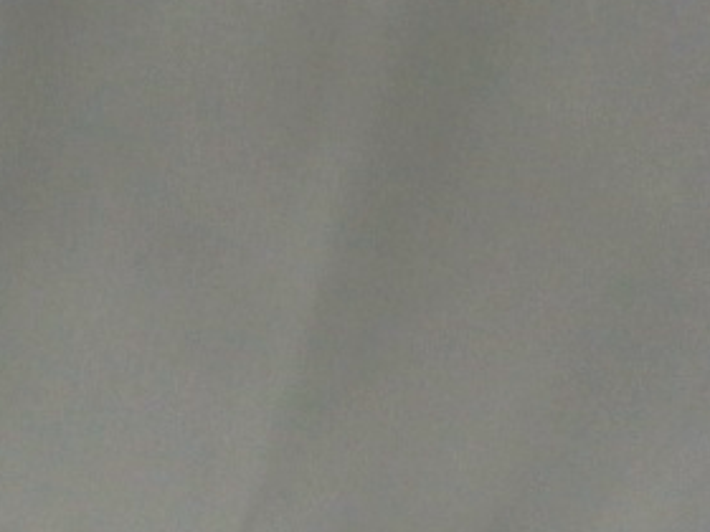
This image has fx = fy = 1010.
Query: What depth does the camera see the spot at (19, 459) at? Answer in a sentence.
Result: Measured from the camera, the spot at (19, 459) is 403 mm away.
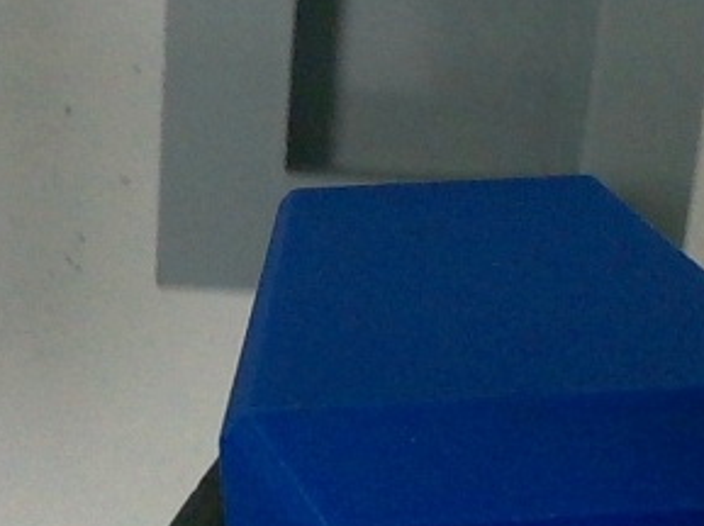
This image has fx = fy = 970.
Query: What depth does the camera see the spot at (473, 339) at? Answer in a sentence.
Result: Measured from the camera, the spot at (473, 339) is 80 mm away.
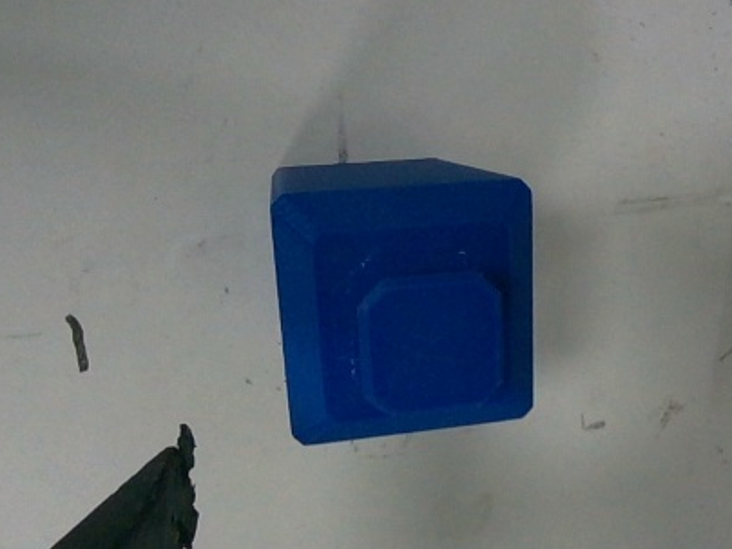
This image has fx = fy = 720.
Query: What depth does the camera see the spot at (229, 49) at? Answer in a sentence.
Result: Measured from the camera, the spot at (229, 49) is 183 mm away.
